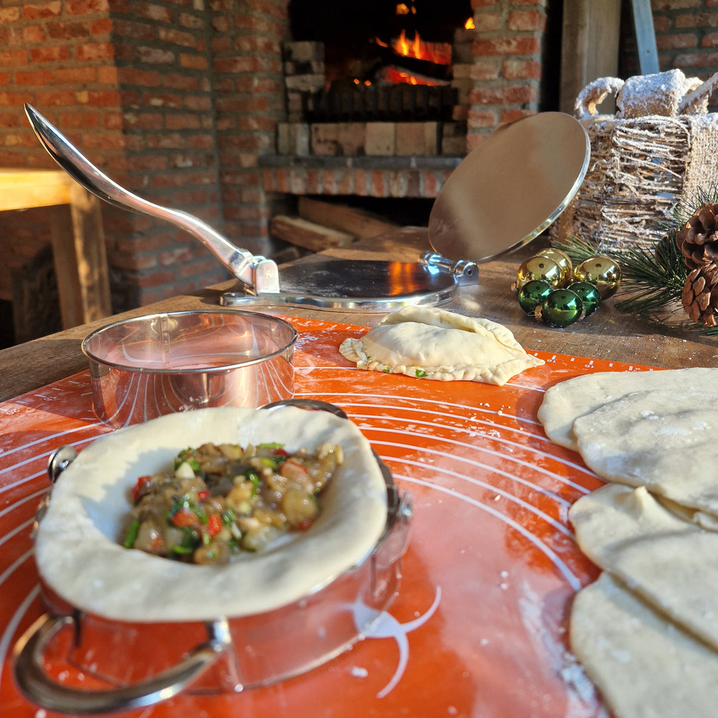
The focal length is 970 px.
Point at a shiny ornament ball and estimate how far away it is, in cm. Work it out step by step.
Location: (538, 271)
Opposite edges: (516, 274), (561, 270)
Size in pixels = sqrt((561 - 516)^2 + (274 - 270)^2) = 45 px
True size ≈ 3.2 cm
Distance = focal length * true size / size in pixels = 970 * 3.2 / 45 = 69.0 cm
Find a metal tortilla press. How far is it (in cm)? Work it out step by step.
Location: (456, 220)
Opposite edges: (77, 181), (572, 198)
Size in pixels = sqrt((572 - 77)^2 + (198 - 181)^2) = 495 px
True size ≈ 37.6 cm
Distance = focal length * true size / size in pixels = 970 * 37.6 / 495 = 73.7 cm
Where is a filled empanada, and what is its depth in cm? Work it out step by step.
Location: (439, 348)
Opposite edges: (344, 340), (543, 360)
Size in pixels = sqrt((543 - 344)^2 + (360 - 340)^2) = 200 px
True size ≈ 12.3 cm
Distance = focal length * true size / size in pixels = 970 * 12.3 / 200 = 59.7 cm
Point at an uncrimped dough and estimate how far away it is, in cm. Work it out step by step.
Location: (205, 587)
Opposite edges: (35, 547), (385, 492)
Size in pixels = sqrt((385 - 35)^2 + (547 - 492)^2) = 354 px
True size ≈ 15.1 cm
Distance = focal length * true size / size in pixels = 970 * 15.1 / 354 = 41.4 cm
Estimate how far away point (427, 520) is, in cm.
47.1
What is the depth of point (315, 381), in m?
0.588
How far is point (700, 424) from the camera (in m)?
0.512
